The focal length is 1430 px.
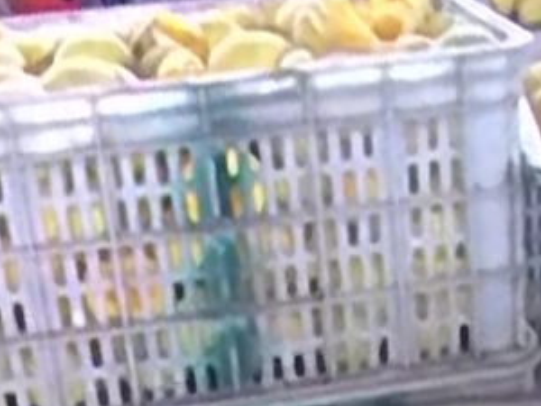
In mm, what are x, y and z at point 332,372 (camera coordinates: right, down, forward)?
(51, 140, 1188)

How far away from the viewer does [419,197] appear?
116.4cm

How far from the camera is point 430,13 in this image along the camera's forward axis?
1.328m

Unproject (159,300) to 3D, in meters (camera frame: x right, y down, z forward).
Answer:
(-0.087, 0.078, 1.156)

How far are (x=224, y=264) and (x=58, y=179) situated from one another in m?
0.146

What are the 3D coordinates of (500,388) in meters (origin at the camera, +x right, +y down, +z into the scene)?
(0.189, 0.153, 1.170)

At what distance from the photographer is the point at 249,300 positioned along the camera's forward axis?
3.857 feet

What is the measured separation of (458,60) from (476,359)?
0.824 feet

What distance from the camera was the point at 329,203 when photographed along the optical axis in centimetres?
115.7

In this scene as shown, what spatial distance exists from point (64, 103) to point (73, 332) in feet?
0.612

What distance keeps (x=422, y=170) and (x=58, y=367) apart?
331 mm

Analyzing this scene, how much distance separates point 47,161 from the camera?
111.4 centimetres

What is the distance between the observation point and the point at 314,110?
3.732 ft

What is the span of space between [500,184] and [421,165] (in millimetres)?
72

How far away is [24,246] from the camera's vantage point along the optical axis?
3.705 feet

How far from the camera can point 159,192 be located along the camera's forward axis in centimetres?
113.9

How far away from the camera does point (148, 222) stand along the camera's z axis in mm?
1143

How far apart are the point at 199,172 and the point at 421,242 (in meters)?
0.189
